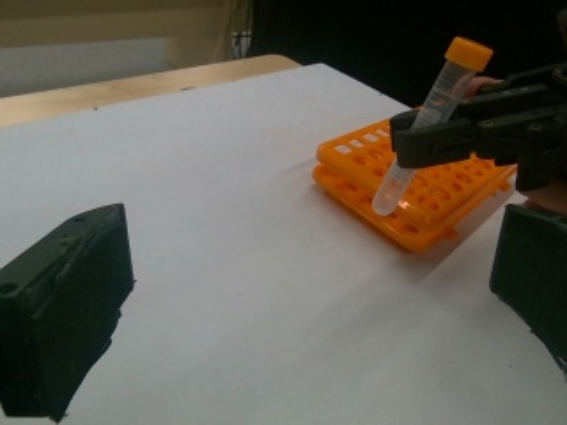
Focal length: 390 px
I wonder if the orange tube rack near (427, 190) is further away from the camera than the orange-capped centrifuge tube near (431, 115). Yes
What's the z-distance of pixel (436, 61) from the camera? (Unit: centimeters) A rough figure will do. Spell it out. One hundred ten centimetres
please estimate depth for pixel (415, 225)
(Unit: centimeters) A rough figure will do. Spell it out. Thirty centimetres
